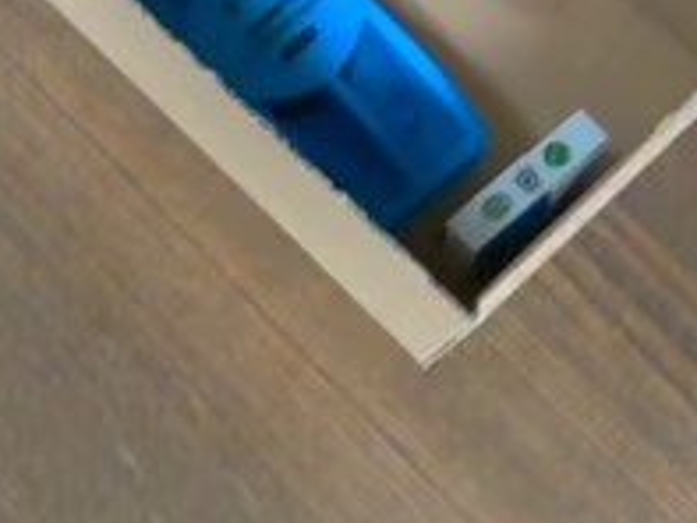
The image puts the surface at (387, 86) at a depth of 37 cm.
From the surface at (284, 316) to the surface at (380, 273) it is 8 cm.
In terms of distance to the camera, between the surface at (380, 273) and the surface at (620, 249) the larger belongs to the surface at (620, 249).
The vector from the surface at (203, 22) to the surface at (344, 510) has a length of 16 cm.
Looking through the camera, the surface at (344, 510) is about 36 cm away.
